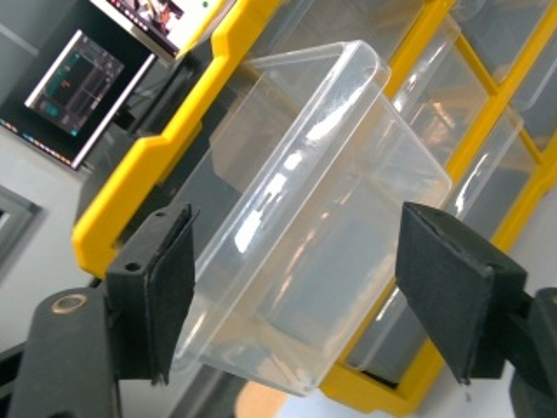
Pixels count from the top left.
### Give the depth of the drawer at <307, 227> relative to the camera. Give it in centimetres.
approx. 14.2 cm

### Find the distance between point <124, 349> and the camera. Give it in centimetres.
approx. 6.9 cm

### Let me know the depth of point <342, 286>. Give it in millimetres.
approx. 155 mm

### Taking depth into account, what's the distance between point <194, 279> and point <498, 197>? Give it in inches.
approx. 12.3 in

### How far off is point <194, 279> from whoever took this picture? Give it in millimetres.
approx. 109 mm

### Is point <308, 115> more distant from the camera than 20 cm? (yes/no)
no

